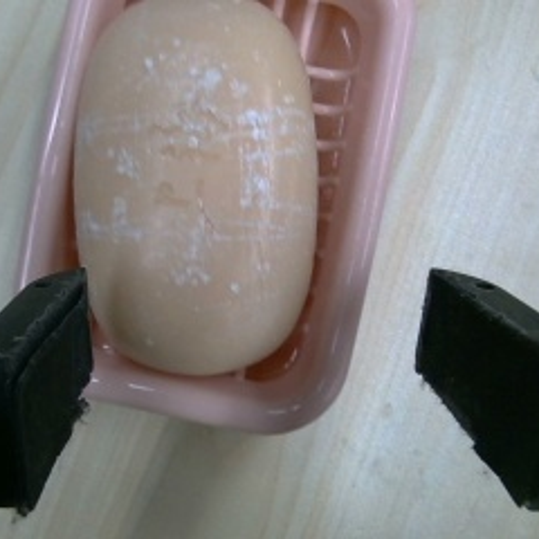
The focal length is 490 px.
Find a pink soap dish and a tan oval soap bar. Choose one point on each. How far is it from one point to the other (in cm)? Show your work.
Pink soap dish: at (270, 398), depth ~ 11.9 cm
Tan oval soap bar: at (194, 138), depth ~ 10.1 cm
Offset in the image plane ~ 6.1 cm
Depth offset = 11.9 - 10.1 = 1.8 cm
Total distance = sqrt(offset in the image plane**2 + depth offset**2) = sqrt(6.1**2 + 1.8**2) = 6.4 cm
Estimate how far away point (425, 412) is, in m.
0.15
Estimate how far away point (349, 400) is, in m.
0.15
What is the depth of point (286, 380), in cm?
12.1
